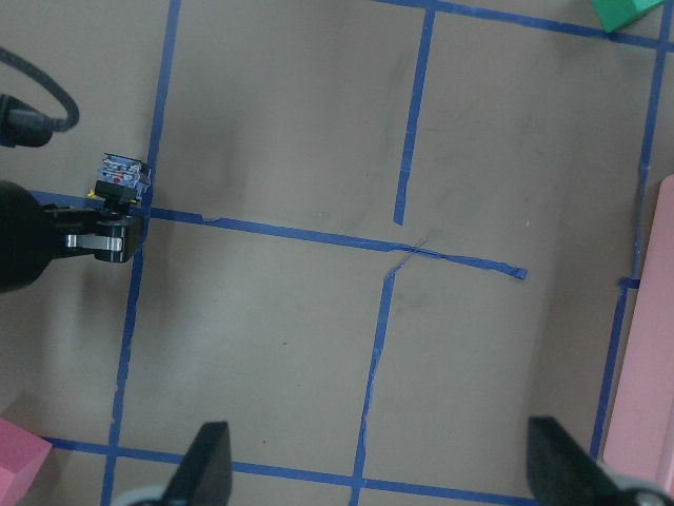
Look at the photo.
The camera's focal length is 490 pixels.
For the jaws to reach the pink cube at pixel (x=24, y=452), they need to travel 11.9 in to the left, 6.0 in down and 10.5 in forward.
